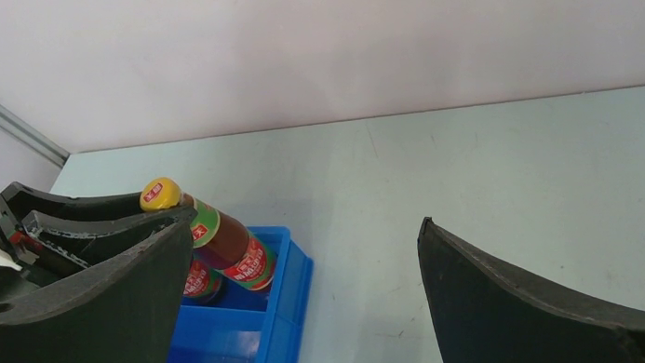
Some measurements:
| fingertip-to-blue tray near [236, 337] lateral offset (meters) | left 0.084 |
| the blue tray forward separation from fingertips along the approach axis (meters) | 0.082 |
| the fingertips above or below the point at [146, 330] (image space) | above |
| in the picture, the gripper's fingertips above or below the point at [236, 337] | above |
